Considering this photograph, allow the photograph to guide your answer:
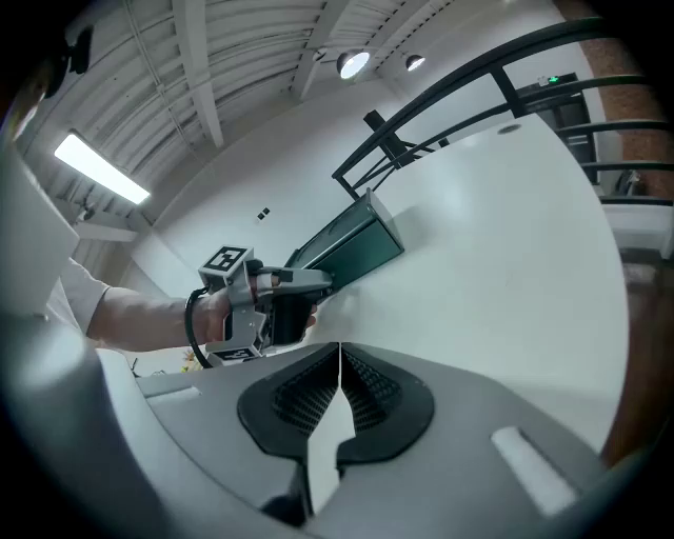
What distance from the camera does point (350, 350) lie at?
0.096 metres

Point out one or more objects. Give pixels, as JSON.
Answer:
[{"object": "dark railing", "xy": [473, 74]}, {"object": "box", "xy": [353, 247]}]
